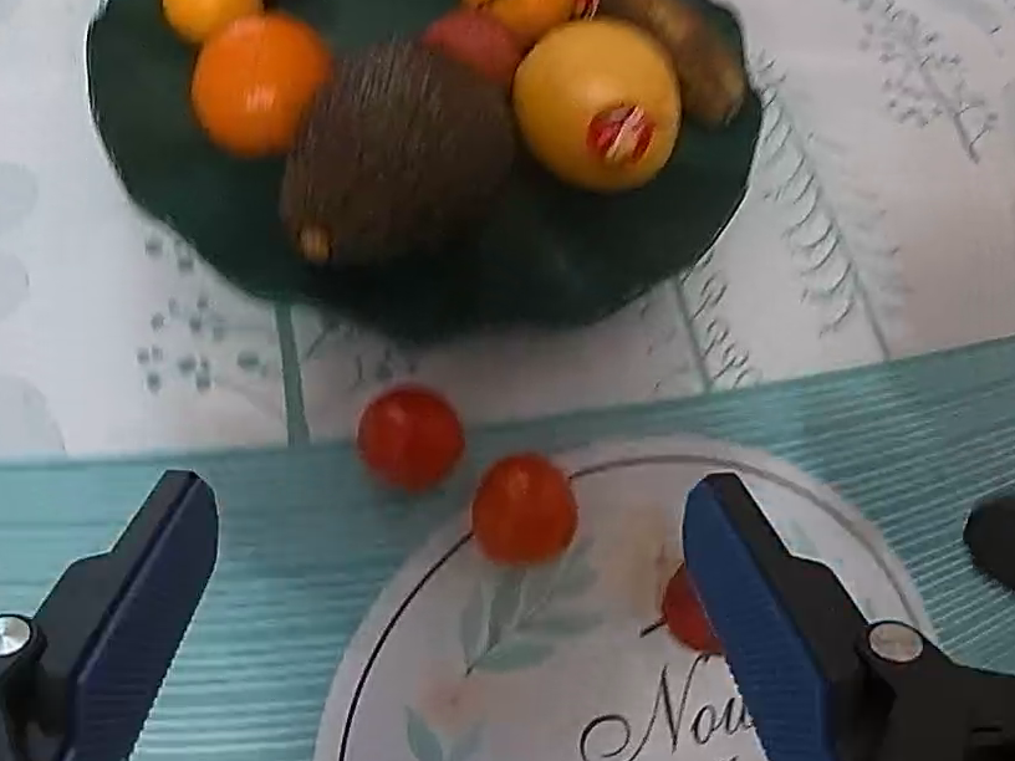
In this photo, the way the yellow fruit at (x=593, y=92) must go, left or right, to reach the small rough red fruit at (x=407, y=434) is left.
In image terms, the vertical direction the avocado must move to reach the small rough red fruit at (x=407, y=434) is down.
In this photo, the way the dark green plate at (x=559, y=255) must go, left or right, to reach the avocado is left.
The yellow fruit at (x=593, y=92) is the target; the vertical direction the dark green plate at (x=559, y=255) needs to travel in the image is up.
